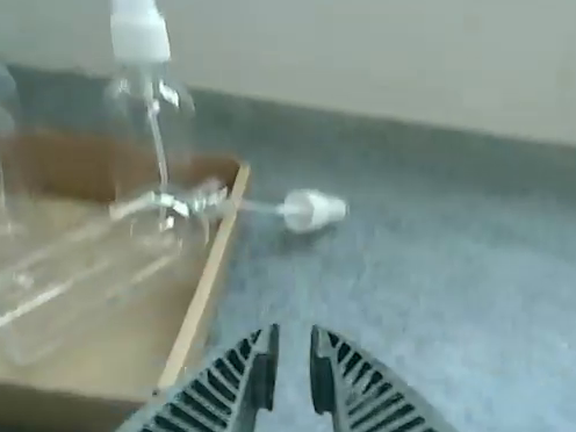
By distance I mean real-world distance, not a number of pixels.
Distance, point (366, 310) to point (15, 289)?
0.164 meters.
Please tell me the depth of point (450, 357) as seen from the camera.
0.242 meters.
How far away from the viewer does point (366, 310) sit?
0.260 meters.
